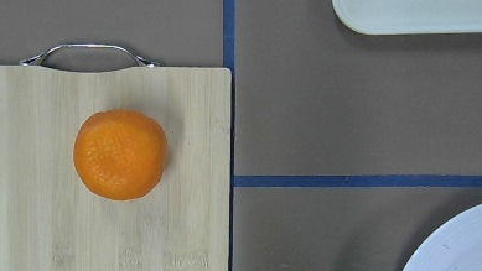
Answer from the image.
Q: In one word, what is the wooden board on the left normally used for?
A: Cutting
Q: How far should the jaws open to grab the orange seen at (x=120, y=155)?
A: 6.9 centimeters
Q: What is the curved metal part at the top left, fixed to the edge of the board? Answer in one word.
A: Handle
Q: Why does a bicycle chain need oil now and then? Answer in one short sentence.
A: Oil reduces friction and helps keep the chain from rusting.
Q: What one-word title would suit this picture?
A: Citrus
